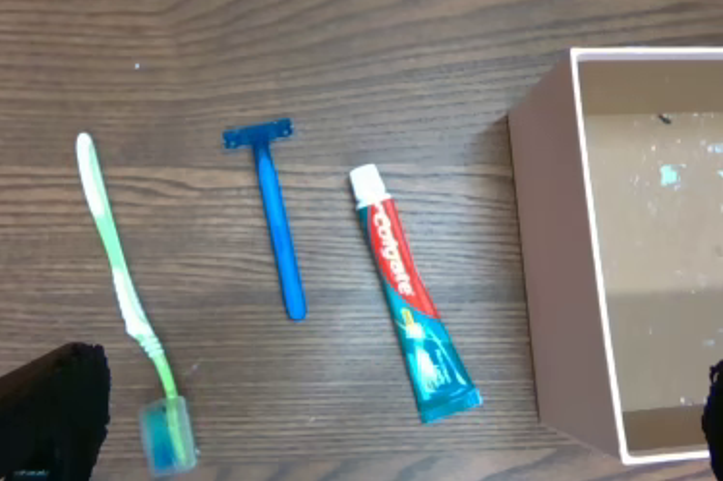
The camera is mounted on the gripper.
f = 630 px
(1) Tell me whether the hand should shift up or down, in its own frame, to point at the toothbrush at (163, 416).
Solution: To aim directly at the toothbrush at (163, 416), the end effector must shift, in its own frame, down.
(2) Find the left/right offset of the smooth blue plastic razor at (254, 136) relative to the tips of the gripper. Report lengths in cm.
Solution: Roughly 8.6cm left for the smooth blue plastic razor at (254, 136).
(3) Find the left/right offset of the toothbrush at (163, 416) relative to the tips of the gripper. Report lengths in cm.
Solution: Roughly 12.3cm left for the toothbrush at (163, 416).
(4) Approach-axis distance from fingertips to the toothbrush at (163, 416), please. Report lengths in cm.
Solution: The toothbrush at (163, 416): 15.7cm.
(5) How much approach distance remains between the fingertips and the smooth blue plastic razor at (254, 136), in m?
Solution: About 0.260m, forward only.
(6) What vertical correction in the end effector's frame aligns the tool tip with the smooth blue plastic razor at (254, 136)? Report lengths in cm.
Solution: For the arm to point straight at the smooth blue plastic razor at (254, 136), its up/down shift in the gripper frame is 7.6cm down.
